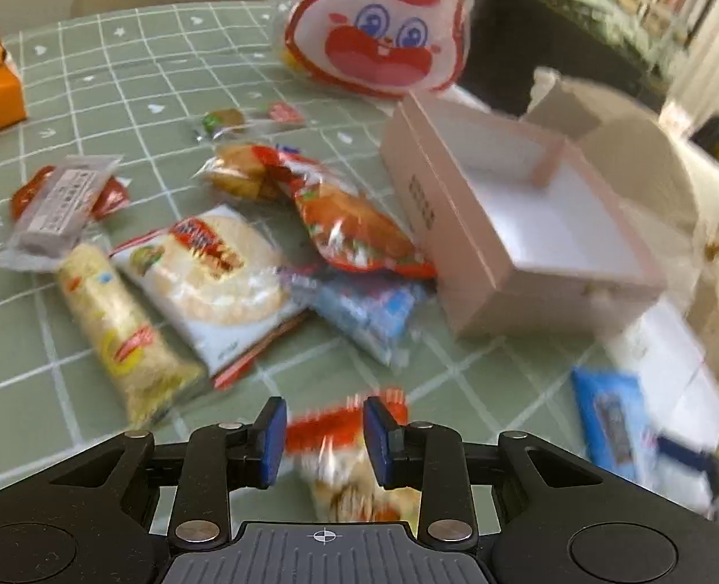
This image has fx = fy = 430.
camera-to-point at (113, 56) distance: 36.2 centimeters.
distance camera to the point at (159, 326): 20.4 centimeters.
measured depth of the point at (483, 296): 23.8 centimeters.
